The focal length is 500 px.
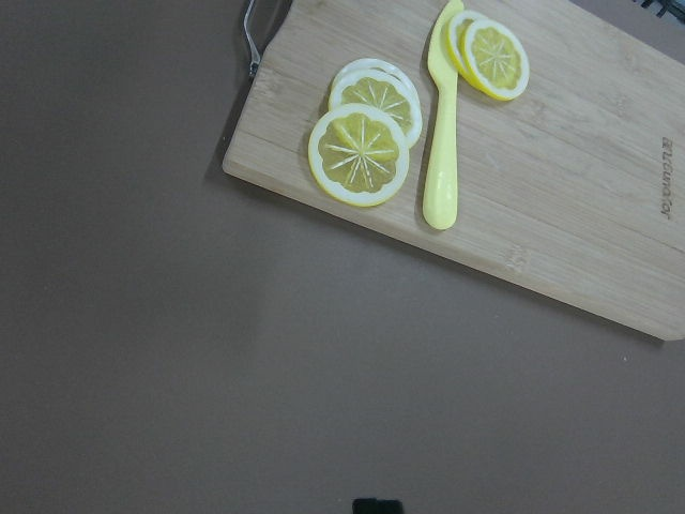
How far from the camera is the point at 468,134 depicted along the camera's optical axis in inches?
12.68

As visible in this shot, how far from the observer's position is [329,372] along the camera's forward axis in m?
0.273

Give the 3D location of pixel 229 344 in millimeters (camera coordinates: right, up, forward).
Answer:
(-59, -44, 259)

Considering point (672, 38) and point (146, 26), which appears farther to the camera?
point (672, 38)

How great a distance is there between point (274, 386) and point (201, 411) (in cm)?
3.8

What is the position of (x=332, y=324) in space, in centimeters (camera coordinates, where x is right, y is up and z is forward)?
(-0.6, -3.7, 28.0)

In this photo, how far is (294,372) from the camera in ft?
0.875

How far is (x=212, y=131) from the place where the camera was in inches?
11.18

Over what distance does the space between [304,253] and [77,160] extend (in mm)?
128

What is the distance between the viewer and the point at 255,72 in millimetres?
298

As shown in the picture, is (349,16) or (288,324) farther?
(349,16)

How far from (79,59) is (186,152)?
0.076m

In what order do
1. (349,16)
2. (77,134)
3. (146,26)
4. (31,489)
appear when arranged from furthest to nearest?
(349,16) > (146,26) > (77,134) > (31,489)

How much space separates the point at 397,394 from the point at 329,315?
0.195 ft

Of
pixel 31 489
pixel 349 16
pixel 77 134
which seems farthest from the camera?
pixel 349 16

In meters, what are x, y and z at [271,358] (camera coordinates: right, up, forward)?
(-0.038, -0.052, 0.265)

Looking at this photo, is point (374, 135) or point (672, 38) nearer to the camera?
point (374, 135)

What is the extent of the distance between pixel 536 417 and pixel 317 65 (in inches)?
9.94

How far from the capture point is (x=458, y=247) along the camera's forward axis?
30.0 cm

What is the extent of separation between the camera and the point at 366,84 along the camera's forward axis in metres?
0.295

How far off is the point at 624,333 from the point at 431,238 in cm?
16.6

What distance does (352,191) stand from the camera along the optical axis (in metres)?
0.279

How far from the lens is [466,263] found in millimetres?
311
